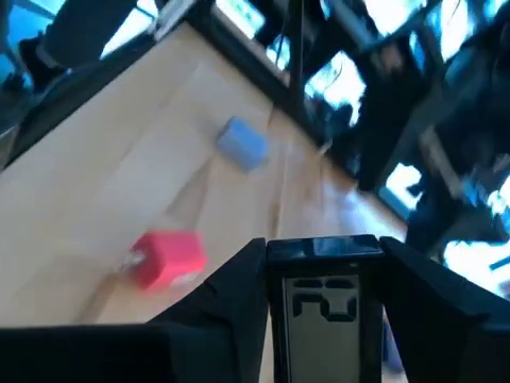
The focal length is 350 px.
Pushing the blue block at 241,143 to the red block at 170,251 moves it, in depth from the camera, closer
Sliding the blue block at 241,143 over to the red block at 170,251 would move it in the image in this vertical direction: down.
